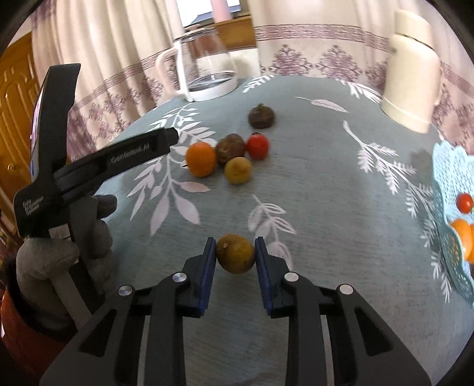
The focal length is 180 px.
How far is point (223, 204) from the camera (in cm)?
17.7
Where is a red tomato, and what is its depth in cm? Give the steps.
Pixel: (257, 146)
Opposite edges: (254, 160), (260, 133)
Span in the image = √((260 − 254)² + (160 − 133)²) = 28 px
True span ≈ 3.2 cm
Depth = focal length × true span ÷ span in the image = 180 × 3.2 ÷ 28 = 20.6 cm
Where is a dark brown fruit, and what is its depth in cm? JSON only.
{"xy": [261, 116], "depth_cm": 24.7}
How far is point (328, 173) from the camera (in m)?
0.175
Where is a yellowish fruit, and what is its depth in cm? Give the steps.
Pixel: (238, 170)
Opposite edges: (224, 171), (251, 171)
Span in the image = 251 − 224 = 27 px
True span ≈ 2.8 cm
Depth = focal length × true span ÷ span in the image = 180 × 2.8 ÷ 27 = 18.7 cm
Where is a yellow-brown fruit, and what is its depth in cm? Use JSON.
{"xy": [235, 254], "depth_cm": 10.5}
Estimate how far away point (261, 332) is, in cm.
9.5
